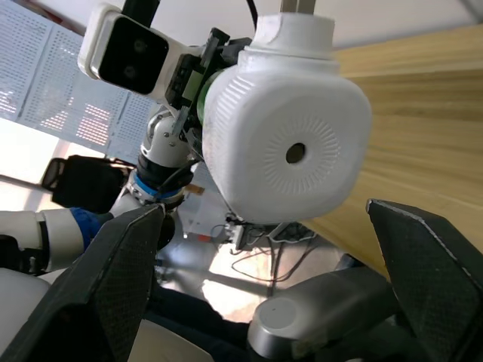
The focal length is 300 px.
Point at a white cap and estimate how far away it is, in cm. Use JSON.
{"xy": [296, 34], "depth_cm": 8.4}
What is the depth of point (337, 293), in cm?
45.9
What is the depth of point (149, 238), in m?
0.088
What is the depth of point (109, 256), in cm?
6.6
